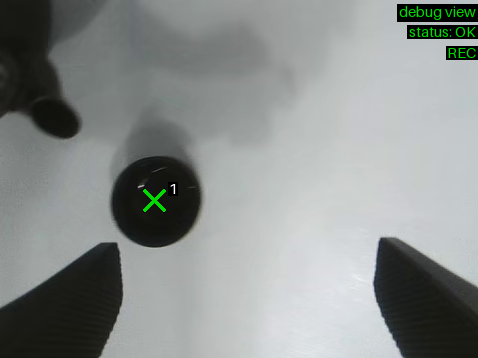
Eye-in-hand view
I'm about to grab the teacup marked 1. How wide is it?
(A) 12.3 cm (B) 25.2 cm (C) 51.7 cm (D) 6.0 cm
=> D
